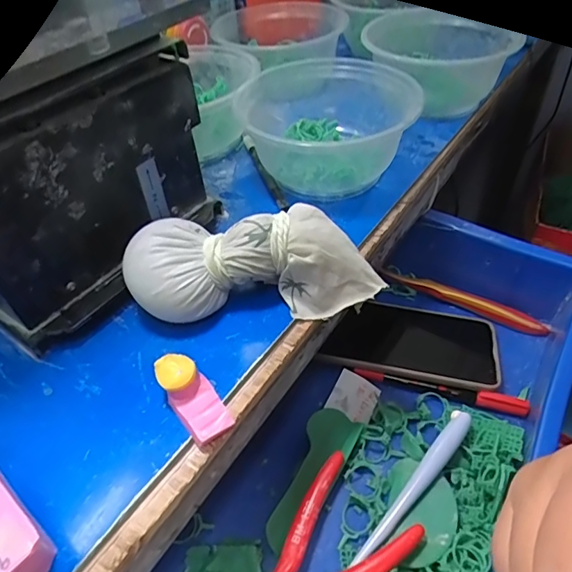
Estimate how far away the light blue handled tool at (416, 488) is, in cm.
31.2
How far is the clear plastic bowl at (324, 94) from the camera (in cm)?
38.1
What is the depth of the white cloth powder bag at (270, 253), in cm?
27.5
